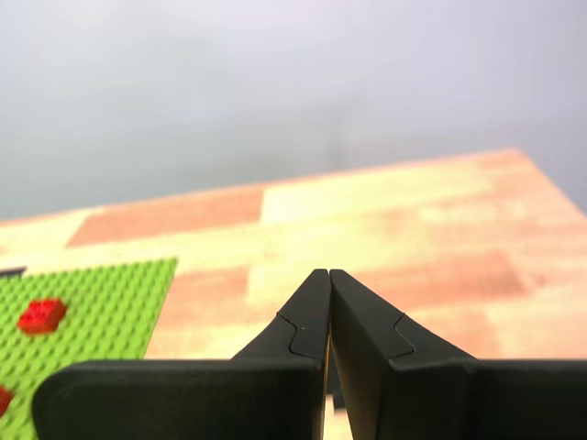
Say how far the spot at pixel (168, 184) is from the spot at pixel (254, 140). Report lengths in centimeters. Digits only.
31.7
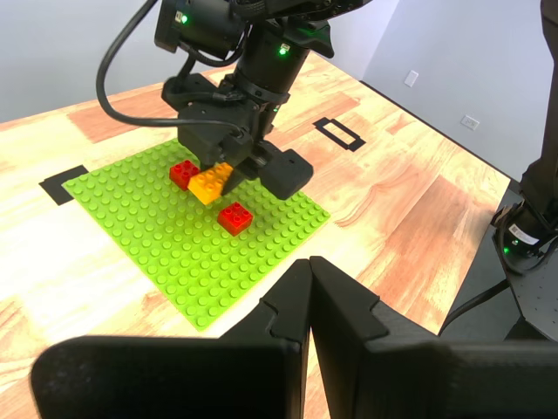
Say how far the spot at pixel (364, 91) is from the spot at pixel (216, 177). Report lengths in centimeters. Digits only.
56.0
